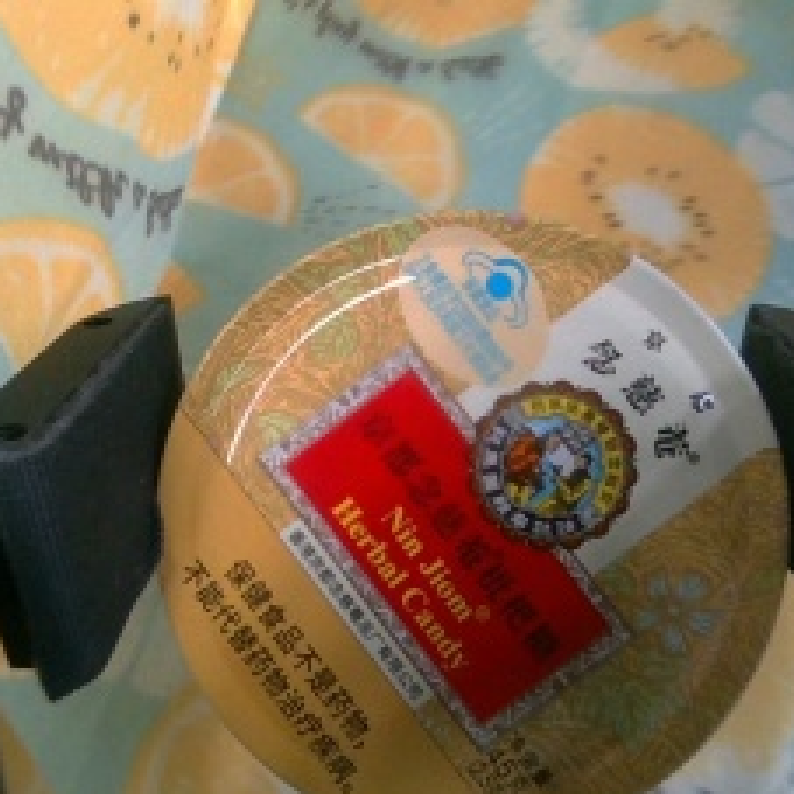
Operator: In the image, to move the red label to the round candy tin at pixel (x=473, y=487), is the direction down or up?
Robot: Up.
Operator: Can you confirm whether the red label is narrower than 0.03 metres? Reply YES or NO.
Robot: YES.
